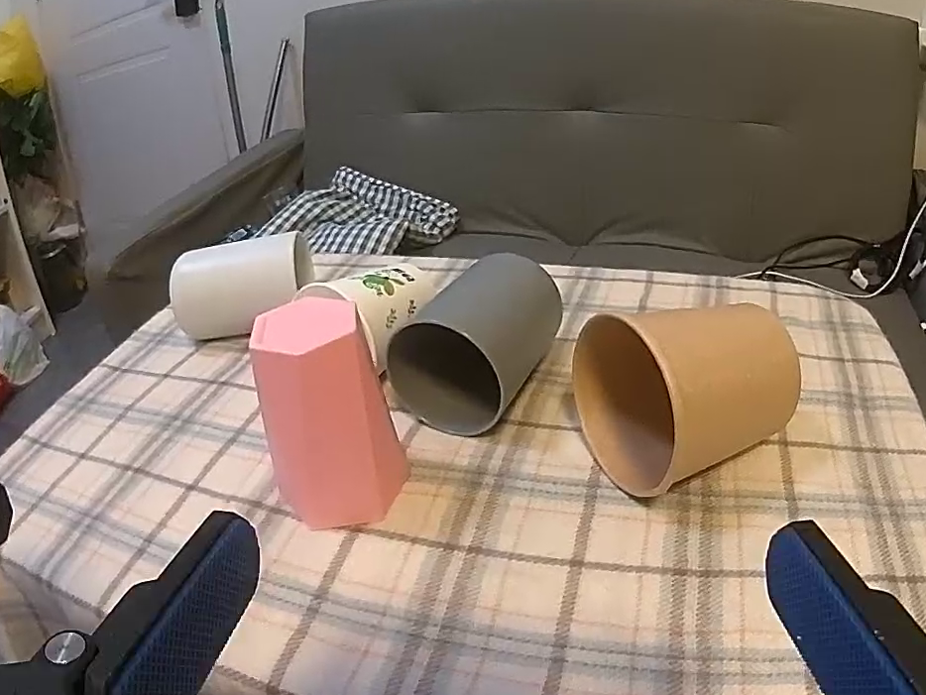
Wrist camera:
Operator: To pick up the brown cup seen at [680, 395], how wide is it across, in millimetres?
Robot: approximately 78 millimetres
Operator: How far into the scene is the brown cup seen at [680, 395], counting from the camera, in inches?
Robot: approximately 9.6 inches
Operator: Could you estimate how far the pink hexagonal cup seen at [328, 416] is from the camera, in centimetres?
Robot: approximately 25.0 centimetres
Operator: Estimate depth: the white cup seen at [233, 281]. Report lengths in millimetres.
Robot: approximately 402 millimetres
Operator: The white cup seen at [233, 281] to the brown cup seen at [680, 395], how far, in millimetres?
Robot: approximately 319 millimetres
